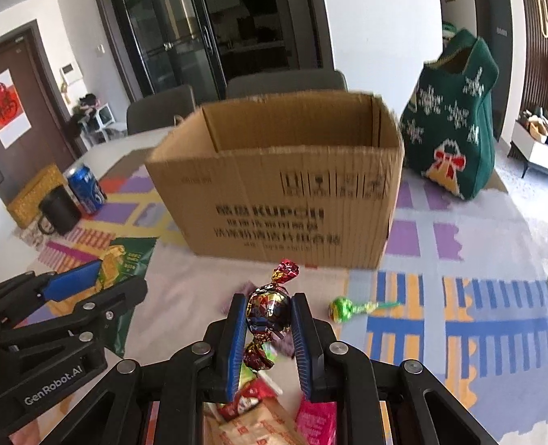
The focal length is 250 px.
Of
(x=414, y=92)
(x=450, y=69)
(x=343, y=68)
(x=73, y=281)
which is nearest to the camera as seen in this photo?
(x=73, y=281)

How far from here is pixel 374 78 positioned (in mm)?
1086

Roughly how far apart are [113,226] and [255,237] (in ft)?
1.069

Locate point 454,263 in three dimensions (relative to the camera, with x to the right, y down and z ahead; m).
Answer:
(0.215, 0.046, 0.240)

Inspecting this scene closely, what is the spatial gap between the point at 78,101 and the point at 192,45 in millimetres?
1232

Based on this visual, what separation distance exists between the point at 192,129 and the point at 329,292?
10.02 inches

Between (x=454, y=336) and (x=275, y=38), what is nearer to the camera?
(x=454, y=336)

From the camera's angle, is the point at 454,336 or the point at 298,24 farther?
the point at 298,24

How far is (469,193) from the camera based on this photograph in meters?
0.277

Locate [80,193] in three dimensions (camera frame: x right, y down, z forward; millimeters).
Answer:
(-413, -68, 416)

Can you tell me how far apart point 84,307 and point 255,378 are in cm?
15.1

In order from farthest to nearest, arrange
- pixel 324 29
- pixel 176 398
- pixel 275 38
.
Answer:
pixel 275 38 → pixel 324 29 → pixel 176 398

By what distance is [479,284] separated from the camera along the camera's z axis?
0.211m

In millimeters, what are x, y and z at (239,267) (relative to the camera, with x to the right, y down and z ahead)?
(-41, 54, 293)

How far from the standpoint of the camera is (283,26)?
120.3cm

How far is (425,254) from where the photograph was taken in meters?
0.258

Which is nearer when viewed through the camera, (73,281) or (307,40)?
(73,281)

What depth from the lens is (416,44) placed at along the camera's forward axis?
2.842 ft

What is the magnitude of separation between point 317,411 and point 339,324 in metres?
0.089

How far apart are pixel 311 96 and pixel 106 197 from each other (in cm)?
48.6

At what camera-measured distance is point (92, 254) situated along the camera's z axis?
365mm

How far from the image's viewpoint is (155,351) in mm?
227

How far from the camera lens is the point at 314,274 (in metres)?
0.269
